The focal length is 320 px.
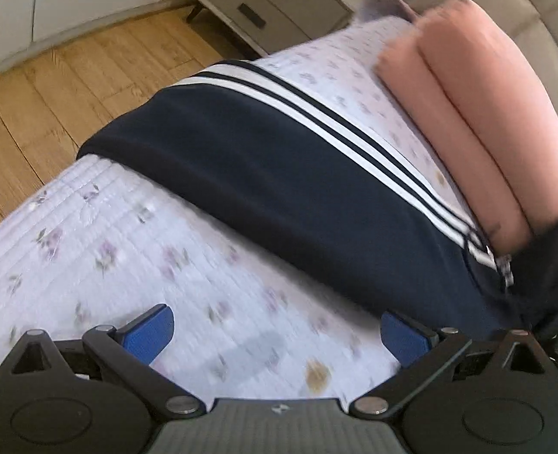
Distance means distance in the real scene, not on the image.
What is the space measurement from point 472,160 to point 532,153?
8.6 cm

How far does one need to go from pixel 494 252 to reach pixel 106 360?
484 millimetres

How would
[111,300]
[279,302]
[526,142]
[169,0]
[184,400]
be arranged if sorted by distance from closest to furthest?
[184,400] → [111,300] → [279,302] → [526,142] → [169,0]

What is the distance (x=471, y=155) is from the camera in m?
0.357

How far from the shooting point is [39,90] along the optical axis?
727 millimetres

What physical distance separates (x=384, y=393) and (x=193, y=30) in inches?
54.63

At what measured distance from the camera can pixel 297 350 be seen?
0.709 feet

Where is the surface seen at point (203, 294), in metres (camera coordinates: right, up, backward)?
(-0.047, -0.042, -0.196)

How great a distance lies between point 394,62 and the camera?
37.2 cm

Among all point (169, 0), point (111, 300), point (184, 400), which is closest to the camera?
point (184, 400)

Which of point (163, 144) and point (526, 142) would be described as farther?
point (526, 142)

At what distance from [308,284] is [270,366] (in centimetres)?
6.9

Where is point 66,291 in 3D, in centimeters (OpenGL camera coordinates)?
(-12.2, -3.7, -15.4)

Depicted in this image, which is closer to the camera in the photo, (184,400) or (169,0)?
(184,400)

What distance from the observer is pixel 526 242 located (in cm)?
39.7

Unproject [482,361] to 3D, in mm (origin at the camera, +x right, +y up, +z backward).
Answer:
(61, -40, -77)

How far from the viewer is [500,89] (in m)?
0.293

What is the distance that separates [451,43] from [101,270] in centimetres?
41.8

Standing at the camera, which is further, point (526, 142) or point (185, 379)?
point (526, 142)

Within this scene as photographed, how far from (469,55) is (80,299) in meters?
0.435

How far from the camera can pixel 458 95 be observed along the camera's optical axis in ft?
1.091

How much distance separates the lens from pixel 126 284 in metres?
0.173

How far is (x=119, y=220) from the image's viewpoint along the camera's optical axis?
189 millimetres
